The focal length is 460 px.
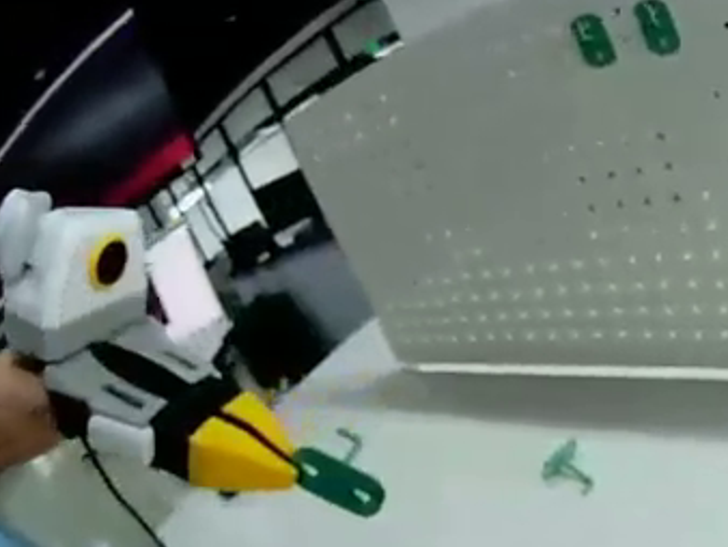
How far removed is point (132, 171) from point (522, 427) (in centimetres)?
75.4

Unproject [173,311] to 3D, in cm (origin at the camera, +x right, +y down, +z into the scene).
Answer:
(-40.9, 6.1, 91.9)

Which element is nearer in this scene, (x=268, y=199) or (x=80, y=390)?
(x=80, y=390)

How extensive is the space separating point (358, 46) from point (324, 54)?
1.327 feet

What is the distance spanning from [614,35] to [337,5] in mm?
4027

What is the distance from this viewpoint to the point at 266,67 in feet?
14.350

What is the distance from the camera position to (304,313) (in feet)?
9.118

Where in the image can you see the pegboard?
[718,216]

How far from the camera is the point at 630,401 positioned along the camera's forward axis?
1.177 feet

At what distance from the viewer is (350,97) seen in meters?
0.467

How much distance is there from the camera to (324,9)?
3.662 m

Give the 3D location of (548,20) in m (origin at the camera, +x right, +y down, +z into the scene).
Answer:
(0.129, -0.210, 0.302)

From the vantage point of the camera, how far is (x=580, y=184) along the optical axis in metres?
0.350

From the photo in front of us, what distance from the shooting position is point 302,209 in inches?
124.14

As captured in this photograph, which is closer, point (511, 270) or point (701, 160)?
point (701, 160)

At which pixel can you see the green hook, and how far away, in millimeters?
(332,483), 179 millimeters

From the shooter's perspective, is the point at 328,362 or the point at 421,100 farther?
the point at 328,362

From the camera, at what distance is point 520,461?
1.184ft

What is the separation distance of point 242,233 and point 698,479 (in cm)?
305.1
